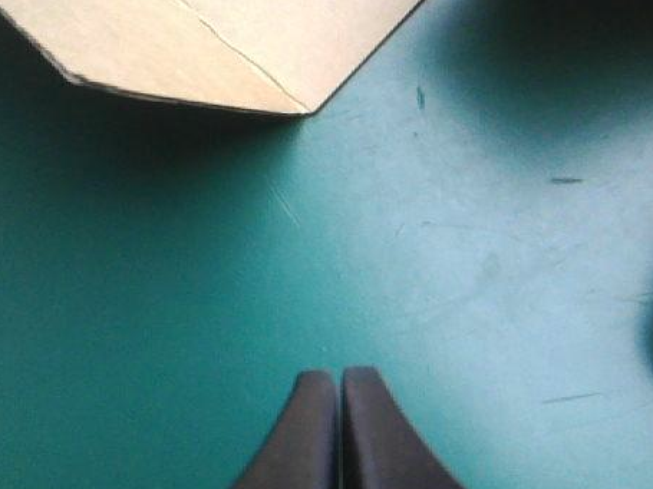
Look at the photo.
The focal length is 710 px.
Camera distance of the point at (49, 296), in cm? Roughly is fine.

about 21 cm

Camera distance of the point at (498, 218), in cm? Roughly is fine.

about 20 cm

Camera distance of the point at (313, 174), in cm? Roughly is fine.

about 21 cm

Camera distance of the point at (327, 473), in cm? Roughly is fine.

about 9 cm

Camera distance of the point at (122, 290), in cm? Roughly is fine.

about 21 cm

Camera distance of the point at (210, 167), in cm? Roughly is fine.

about 22 cm

